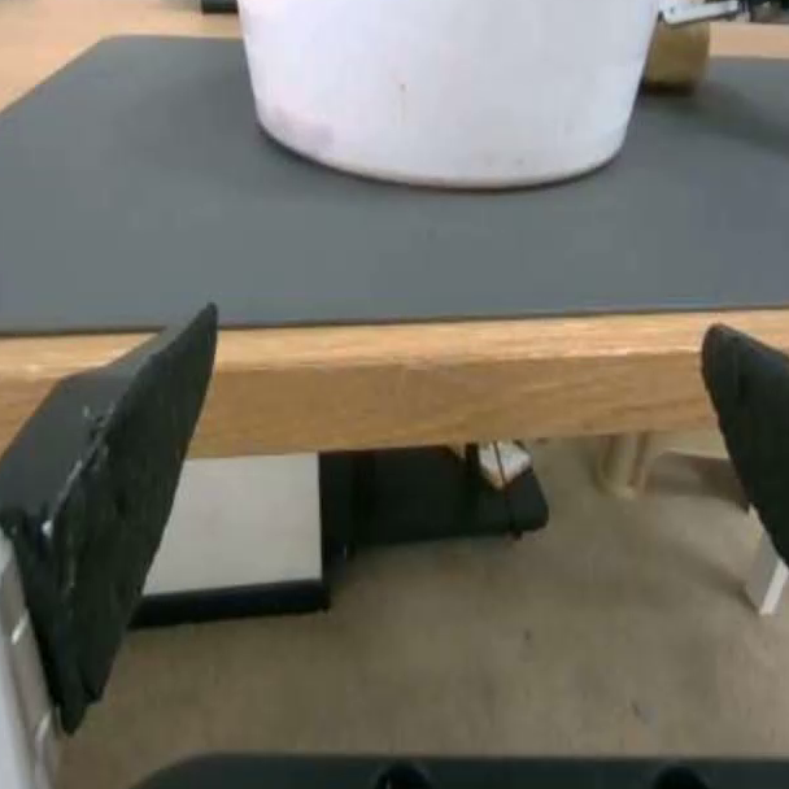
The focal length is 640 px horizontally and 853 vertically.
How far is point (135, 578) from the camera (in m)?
0.10
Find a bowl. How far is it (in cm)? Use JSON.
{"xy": [448, 20], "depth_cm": 24.2}
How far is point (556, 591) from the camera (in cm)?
118.5
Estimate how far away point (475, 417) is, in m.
0.20
